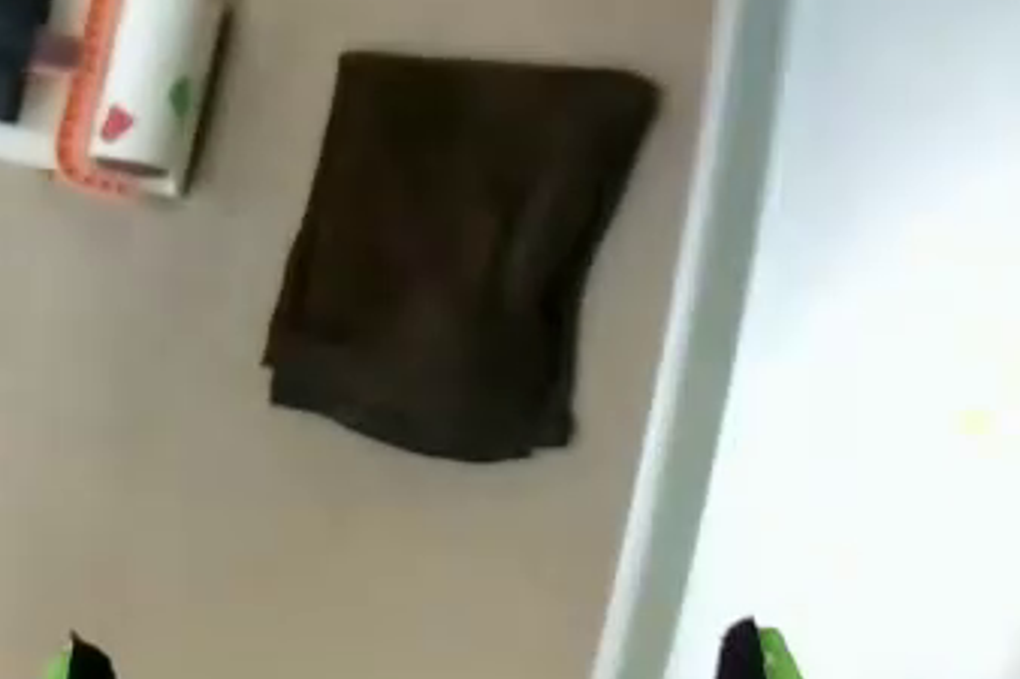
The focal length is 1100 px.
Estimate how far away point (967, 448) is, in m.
0.313
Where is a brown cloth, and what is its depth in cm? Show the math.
Pixel: (472, 179)
Edge pixels: (404, 449), (502, 66)
Size in pixels = √((502 - 404)² + (449 - 66)²) = 395 px
True size ≈ 16.3 cm
Distance = focal length × true size / size in pixels = 1100 × 16.3 / 395 = 45.4 cm
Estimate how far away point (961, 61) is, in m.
0.327
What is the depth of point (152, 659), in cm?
54.4
